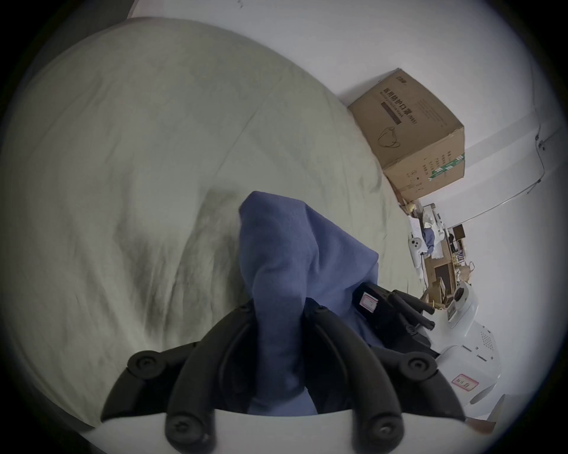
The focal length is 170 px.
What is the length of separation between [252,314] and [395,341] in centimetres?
15.2

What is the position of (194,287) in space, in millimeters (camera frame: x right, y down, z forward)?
(-66, 44, 108)

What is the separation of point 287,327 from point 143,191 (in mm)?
144

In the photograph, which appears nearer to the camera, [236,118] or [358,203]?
[236,118]

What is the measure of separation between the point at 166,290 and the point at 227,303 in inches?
1.89

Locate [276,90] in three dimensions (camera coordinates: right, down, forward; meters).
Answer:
(-0.019, -0.315, 0.302)

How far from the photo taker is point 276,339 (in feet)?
0.26

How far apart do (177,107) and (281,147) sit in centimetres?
15.4

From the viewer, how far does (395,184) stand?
0.79 meters

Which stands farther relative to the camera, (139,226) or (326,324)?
(139,226)

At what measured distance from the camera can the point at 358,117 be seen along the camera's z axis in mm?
840

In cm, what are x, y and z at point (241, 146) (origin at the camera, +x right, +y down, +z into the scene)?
(-5.1, -9.7, 18.1)

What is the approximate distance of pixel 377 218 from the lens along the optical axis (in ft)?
1.27

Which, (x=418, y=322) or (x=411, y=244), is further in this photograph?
(x=411, y=244)

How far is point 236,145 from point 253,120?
0.235 ft

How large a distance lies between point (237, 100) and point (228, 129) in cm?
8.4

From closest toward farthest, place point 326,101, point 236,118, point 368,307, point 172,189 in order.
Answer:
point 172,189 < point 368,307 < point 236,118 < point 326,101

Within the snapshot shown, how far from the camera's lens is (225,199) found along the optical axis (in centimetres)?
14.8

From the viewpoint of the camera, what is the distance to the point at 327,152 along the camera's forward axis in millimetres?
324

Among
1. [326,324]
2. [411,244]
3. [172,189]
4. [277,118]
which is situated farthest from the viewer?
[411,244]

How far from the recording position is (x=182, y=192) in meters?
0.12

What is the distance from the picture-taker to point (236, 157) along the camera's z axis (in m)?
0.17

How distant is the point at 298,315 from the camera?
88 millimetres
